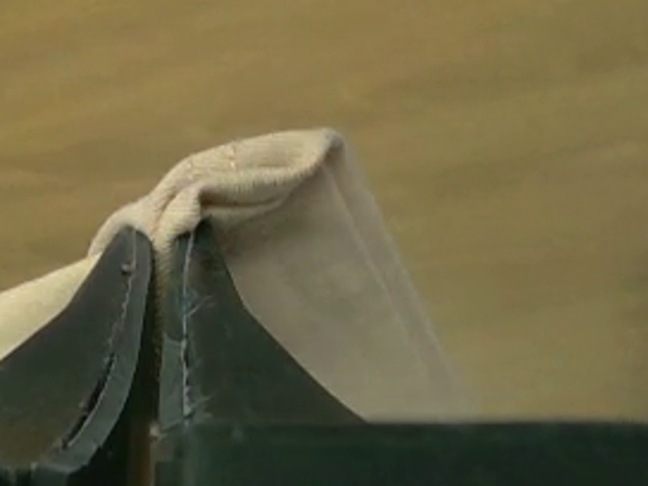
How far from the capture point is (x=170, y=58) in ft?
2.205

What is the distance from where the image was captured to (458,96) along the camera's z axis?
23.01 inches

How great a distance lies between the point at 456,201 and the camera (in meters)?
0.565

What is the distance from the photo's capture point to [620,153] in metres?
0.541

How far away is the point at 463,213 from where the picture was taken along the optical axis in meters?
0.562

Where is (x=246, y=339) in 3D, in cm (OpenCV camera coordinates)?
(-0.8, 1.0, 9.7)

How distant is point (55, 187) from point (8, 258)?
6.2 cm

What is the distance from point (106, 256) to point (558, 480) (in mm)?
99

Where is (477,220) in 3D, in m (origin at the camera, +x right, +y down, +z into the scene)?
(0.086, -0.014, 0.557)

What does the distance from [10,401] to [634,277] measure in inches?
18.83

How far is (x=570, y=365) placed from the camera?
0.518 m

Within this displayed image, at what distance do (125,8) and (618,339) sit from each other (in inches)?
16.65

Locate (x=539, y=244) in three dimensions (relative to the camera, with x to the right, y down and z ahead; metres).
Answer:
(0.117, -0.001, 0.542)

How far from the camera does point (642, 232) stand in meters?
0.525

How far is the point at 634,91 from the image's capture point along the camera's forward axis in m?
0.549

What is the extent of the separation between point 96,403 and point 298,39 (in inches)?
22.80

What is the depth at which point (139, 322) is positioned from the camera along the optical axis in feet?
0.336
